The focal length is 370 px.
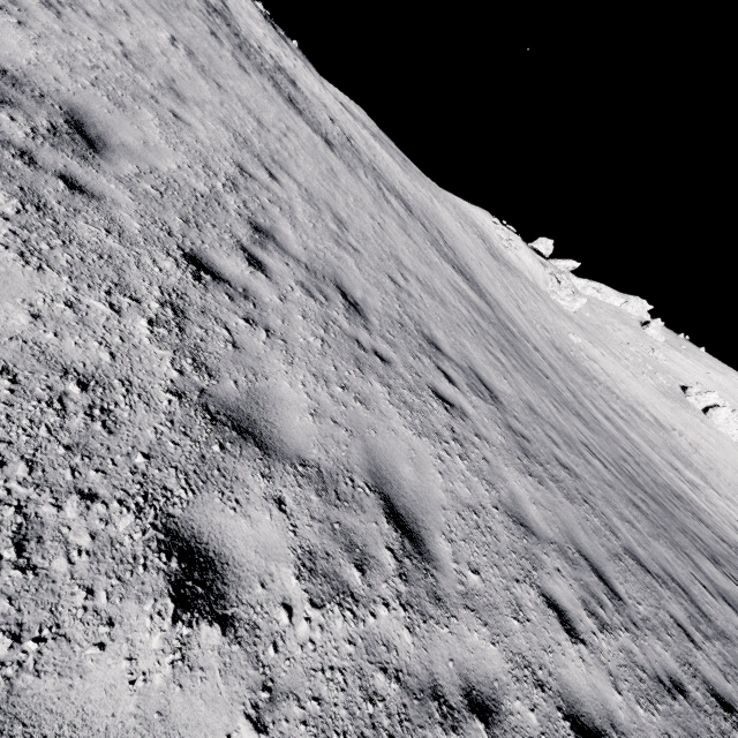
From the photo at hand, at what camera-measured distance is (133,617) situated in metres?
1.79

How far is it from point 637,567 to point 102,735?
8.40 metres

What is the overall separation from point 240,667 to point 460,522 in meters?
2.78

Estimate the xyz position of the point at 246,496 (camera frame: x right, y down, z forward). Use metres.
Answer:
(-0.87, 0.91, 2.62)

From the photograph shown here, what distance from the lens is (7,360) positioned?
221cm

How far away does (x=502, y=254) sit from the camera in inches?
1655

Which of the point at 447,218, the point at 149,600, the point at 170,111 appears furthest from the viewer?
the point at 447,218

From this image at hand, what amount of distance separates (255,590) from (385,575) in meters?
1.13

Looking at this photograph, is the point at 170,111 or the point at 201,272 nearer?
the point at 201,272

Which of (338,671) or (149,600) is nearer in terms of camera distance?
(149,600)

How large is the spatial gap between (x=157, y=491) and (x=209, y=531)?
398 mm

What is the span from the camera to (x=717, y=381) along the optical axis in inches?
2197

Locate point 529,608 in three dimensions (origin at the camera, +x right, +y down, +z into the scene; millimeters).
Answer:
(1694, 2520, 3887)

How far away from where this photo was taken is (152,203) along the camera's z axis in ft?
14.6

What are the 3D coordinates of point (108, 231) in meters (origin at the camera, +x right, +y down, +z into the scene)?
(-2.53, -1.34, 3.59)

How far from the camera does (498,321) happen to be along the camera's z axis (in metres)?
17.0

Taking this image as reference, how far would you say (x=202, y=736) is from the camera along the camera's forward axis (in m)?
1.67

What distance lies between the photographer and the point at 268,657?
2.04m

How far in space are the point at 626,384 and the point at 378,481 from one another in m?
42.9

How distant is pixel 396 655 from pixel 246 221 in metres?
5.88

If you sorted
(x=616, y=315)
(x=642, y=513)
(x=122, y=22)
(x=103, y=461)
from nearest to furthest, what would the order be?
1. (x=103, y=461)
2. (x=122, y=22)
3. (x=642, y=513)
4. (x=616, y=315)

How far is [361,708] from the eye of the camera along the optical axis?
7.14 feet

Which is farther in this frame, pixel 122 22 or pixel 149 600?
pixel 122 22
